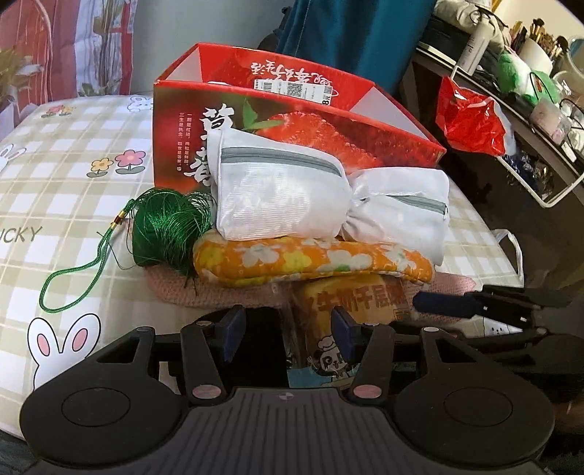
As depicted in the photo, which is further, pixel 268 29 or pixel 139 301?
pixel 268 29

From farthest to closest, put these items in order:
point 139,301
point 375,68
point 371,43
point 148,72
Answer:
point 148,72
point 375,68
point 371,43
point 139,301

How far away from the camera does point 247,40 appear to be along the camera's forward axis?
156.5 centimetres

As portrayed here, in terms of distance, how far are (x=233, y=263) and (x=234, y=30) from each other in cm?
205.4

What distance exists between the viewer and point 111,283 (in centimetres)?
19.5

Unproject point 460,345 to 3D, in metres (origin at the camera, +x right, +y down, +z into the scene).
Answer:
(0.059, 0.034, 0.075)

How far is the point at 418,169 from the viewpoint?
269 mm

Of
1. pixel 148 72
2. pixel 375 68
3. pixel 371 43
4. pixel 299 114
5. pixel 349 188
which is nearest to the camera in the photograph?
pixel 299 114

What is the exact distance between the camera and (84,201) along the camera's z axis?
236 millimetres

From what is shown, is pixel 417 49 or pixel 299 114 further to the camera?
pixel 417 49

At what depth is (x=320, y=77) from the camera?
0.38 meters

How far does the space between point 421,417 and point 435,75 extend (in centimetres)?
87.9

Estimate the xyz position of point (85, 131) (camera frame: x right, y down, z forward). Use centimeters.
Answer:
(-31.5, -18.0, 31.2)

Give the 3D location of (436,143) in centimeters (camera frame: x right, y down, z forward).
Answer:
(16.7, -11.5, 25.8)

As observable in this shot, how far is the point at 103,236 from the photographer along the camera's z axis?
0.666 ft

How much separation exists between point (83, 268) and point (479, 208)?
3.467ft

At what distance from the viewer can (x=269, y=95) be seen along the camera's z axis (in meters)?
0.20

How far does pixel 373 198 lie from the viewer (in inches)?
9.90

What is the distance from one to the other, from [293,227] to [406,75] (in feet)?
2.35

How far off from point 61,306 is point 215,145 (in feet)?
0.62

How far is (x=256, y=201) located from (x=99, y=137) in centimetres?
30.2

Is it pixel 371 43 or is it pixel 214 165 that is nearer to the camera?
pixel 214 165

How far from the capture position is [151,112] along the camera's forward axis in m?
0.39
